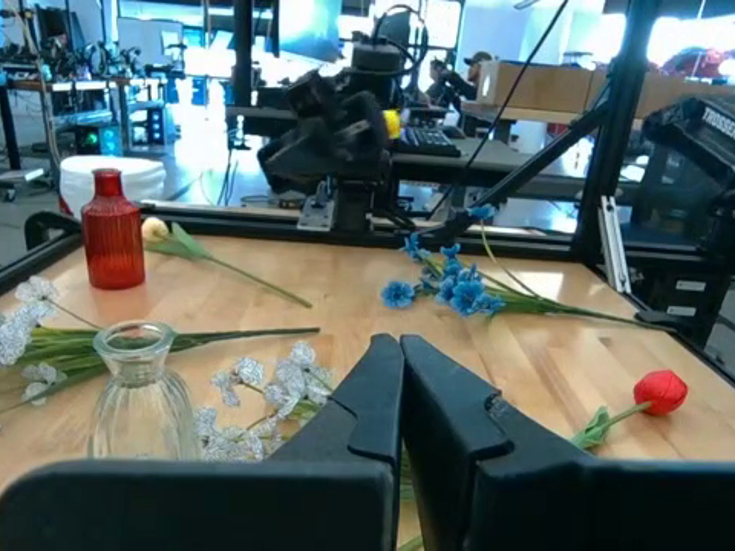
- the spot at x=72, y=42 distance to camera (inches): 151
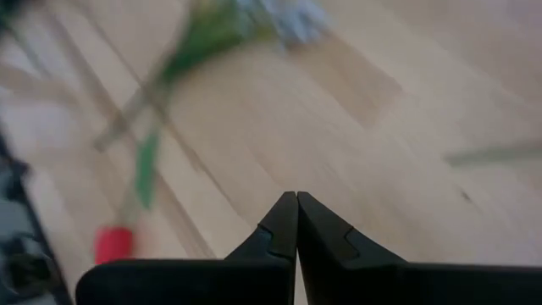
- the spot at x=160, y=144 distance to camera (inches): 13
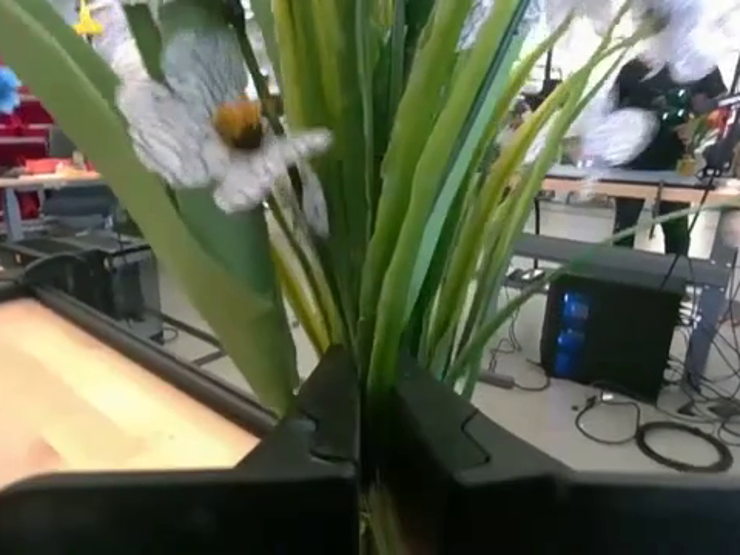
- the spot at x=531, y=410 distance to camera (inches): 82
